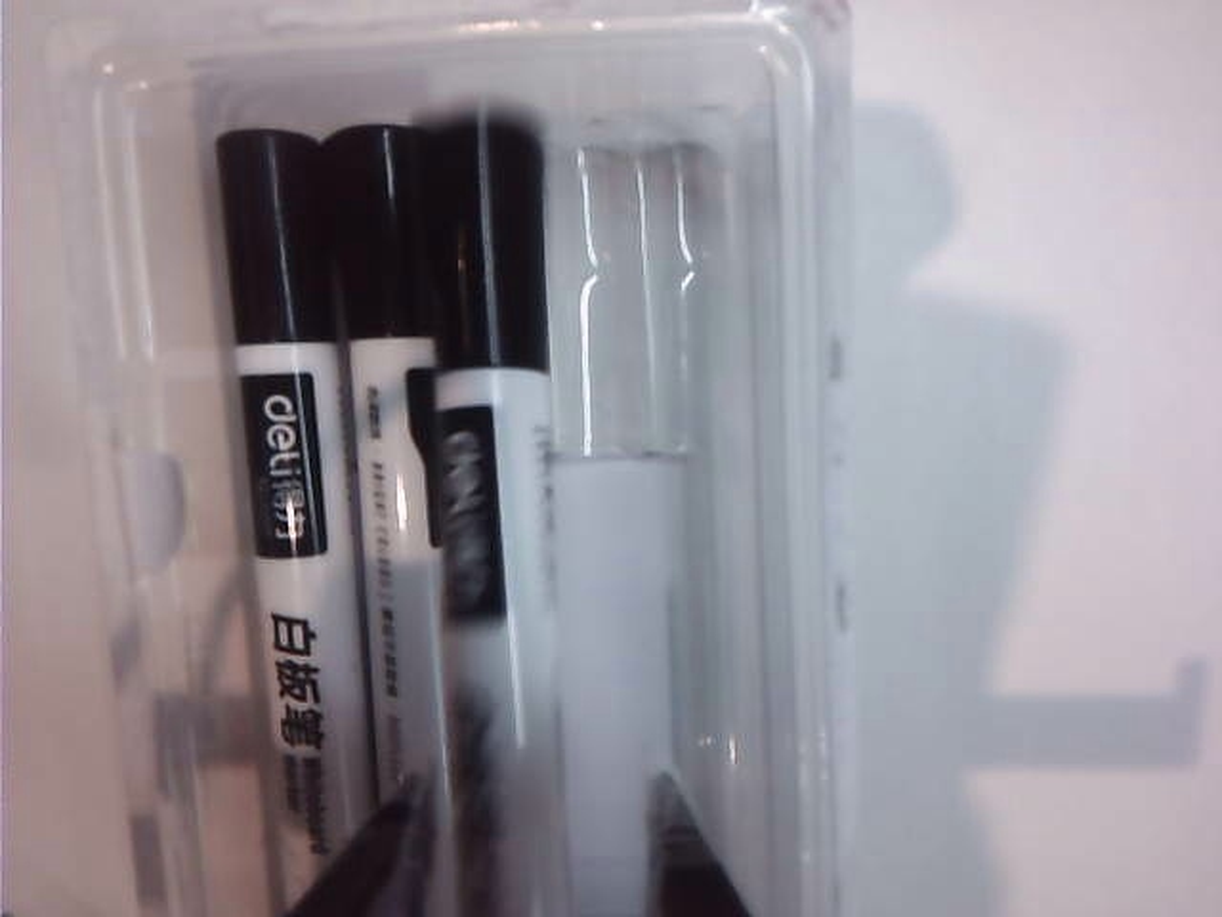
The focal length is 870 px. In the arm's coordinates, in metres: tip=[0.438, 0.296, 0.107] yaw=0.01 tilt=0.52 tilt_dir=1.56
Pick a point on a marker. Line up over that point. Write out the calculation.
Marker: pixel (270, 167)
Going straight down, the gripper lands at: (560, 707)
Gap right in the picture ≈ -0.042 m
Gap up in the picture ≈ 0.076 m
Picture right, in the arm's axes = (cos(yaw), sin(yaw)) = (cos(0.01), sin(0.01)) = (1.000, 0.010)
Picture up, in the arm's axes = (-sin(yaw), cos(yaw)) = (-0.010, 1.000)
Move = gap right × picture right + gap up × picture up = -0.042 × (1.000, 0.010) + 0.076 × (-0.010, 1.000) = (-0.043, 0.076) m
Target = tip + move = (0.438, 0.296) + (-0.043, 0.076) = (0.395, 0.372) m
Distance to move = √((-0.043)² + 0.076²) = 0.087 m
Already lined up (within 0.02 m)? 0.087 ≥ 0.02, so no
